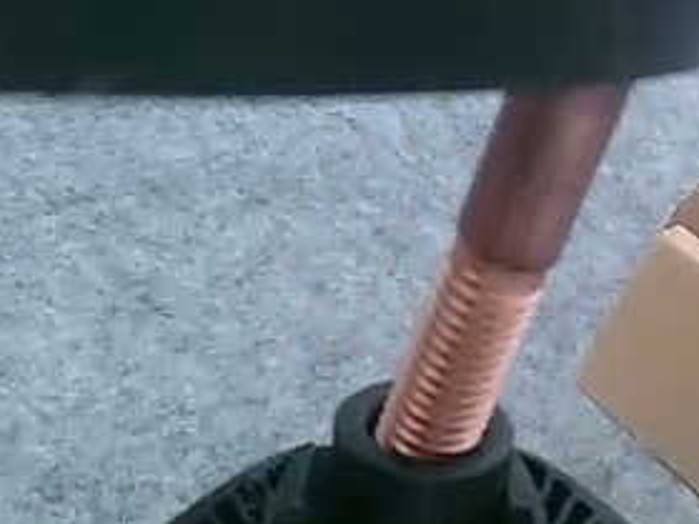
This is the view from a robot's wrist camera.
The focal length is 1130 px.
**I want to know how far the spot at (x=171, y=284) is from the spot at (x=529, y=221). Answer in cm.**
24.1 centimeters.

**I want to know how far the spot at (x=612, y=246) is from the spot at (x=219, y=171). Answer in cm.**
13.5 centimeters.

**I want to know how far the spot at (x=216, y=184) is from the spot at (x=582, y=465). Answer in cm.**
14.2 centimeters.

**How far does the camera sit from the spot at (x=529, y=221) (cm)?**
9.6 centimeters.

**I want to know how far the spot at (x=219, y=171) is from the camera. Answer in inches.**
14.3 inches.

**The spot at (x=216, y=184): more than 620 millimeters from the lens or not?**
No.

